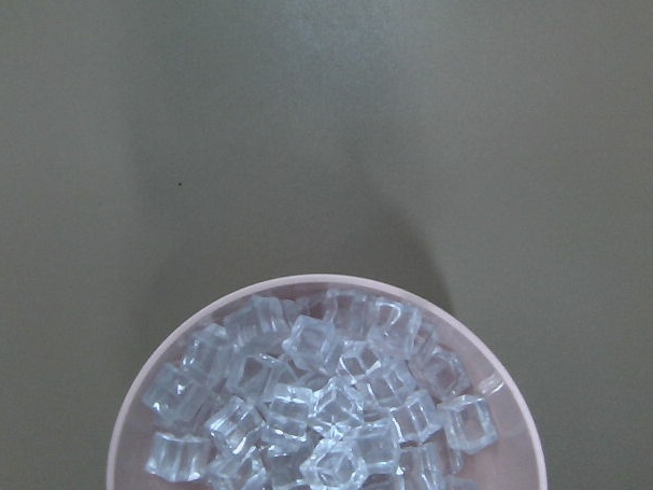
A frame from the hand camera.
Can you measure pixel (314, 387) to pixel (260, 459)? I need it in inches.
2.0 in

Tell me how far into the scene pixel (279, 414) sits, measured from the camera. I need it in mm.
263 mm

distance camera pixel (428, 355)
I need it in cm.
26.2 cm

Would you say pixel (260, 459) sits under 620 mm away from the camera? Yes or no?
yes

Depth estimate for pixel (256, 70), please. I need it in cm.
31.6 cm

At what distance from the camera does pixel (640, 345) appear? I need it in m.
0.316 m

